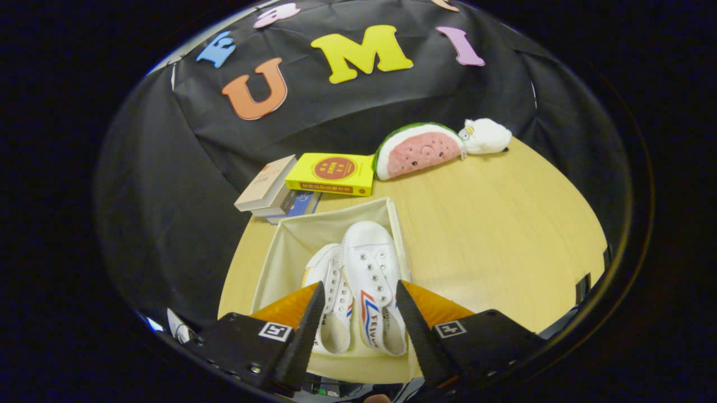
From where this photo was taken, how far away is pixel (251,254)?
Approx. 47.6 centimetres
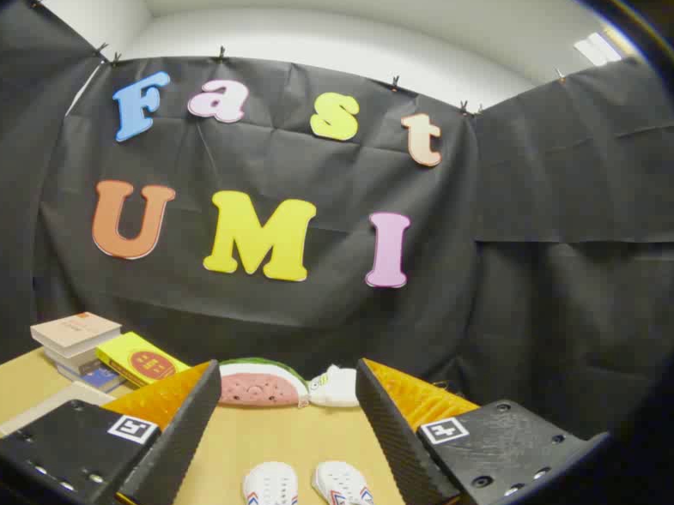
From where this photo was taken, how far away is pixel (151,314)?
Approx. 77.8 centimetres
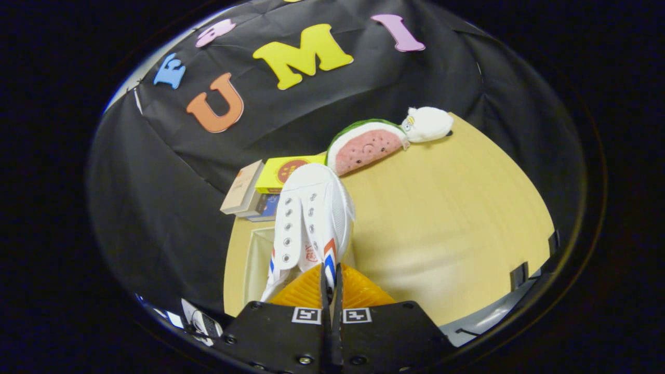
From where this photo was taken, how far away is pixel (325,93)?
Approx. 60.9 centimetres
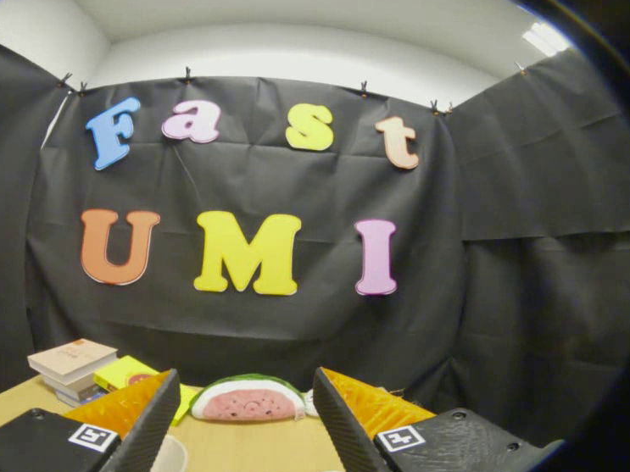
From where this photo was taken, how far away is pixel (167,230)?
Approx. 86.9 centimetres
